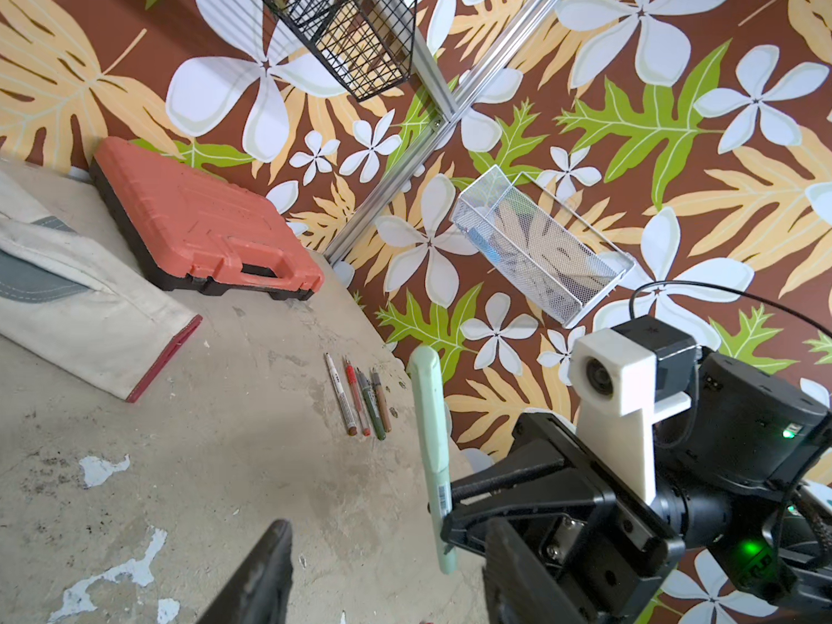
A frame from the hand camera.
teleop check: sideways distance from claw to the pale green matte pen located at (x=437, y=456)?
2.2 cm right

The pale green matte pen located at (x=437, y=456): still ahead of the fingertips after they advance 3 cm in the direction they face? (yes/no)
yes

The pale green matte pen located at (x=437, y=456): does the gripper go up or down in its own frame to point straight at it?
down

